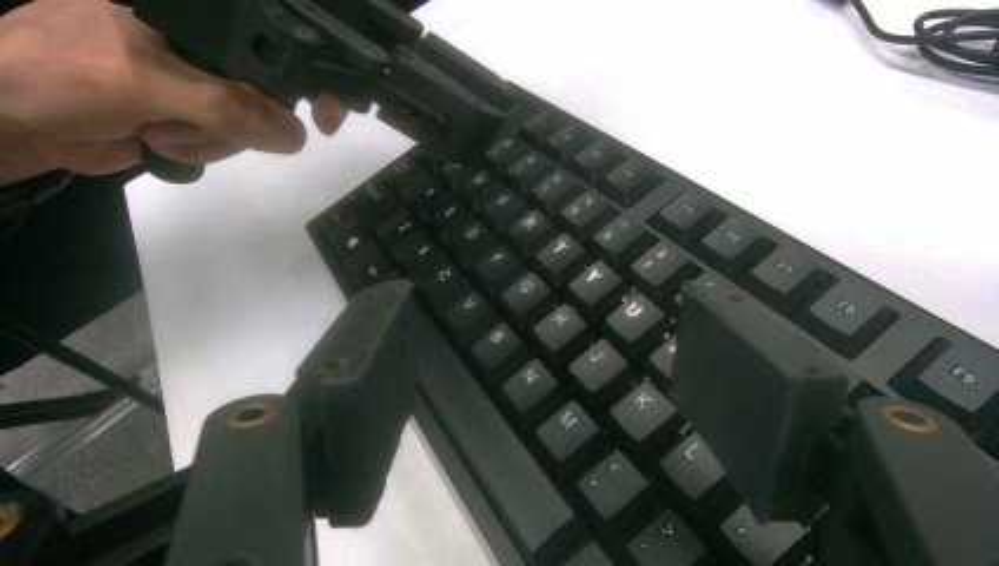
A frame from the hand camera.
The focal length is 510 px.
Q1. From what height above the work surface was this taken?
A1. 0.159 m.

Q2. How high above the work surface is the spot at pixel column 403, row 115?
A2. 0.069 m.

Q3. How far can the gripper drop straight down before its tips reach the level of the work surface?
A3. 0.068 m.

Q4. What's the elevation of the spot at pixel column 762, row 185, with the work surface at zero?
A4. 0.000 m.

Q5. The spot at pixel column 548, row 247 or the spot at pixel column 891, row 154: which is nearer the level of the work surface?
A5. The spot at pixel column 891, row 154.

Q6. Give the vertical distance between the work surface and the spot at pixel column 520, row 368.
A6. 0.017 m.

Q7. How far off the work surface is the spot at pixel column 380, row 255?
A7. 0.018 m.

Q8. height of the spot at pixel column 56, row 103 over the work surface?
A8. 0.106 m.

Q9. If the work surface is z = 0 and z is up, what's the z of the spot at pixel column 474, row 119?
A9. 0.062 m.

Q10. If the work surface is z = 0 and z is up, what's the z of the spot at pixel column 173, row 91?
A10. 0.096 m.

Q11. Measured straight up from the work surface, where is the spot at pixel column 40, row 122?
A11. 0.102 m.

